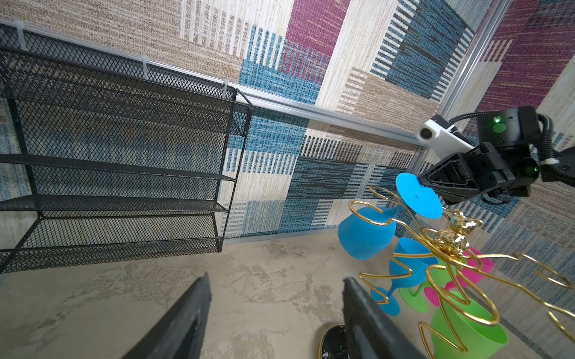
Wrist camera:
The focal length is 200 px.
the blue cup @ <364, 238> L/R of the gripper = right
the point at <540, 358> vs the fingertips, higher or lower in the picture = lower
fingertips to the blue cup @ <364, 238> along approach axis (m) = 0.213
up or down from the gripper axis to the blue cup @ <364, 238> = down
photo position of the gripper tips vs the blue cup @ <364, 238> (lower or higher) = lower
